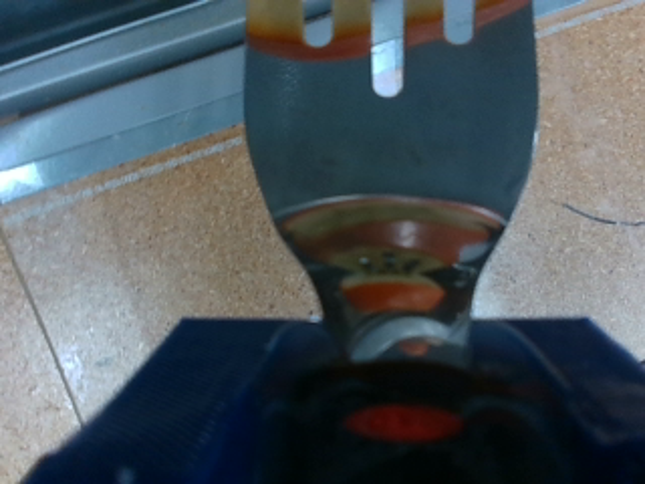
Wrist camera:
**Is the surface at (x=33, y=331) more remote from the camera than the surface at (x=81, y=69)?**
Yep.

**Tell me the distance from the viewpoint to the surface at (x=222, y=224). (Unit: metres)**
Somewhere near 0.270 metres.

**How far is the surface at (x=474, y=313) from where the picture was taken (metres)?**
0.281 metres, roughly.

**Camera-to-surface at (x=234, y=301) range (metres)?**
Close to 0.269 metres.

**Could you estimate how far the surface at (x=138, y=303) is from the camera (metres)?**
I'd estimate 0.265 metres.

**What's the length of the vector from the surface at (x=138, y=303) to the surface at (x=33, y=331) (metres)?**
About 0.044 metres.

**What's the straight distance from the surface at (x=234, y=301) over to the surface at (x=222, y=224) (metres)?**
Looks like 0.034 metres.

